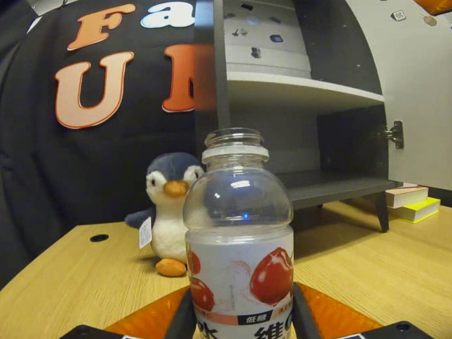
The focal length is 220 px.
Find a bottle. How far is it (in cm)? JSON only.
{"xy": [240, 261], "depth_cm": 9.9}
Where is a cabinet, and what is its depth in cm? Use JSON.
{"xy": [297, 91], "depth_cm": 28.7}
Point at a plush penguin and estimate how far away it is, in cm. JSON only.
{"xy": [166, 209], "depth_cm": 29.3}
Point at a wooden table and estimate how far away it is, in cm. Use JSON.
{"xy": [79, 282], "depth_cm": 25.3}
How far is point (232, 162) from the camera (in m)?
0.117
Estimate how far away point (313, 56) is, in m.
0.497
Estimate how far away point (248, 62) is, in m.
0.483
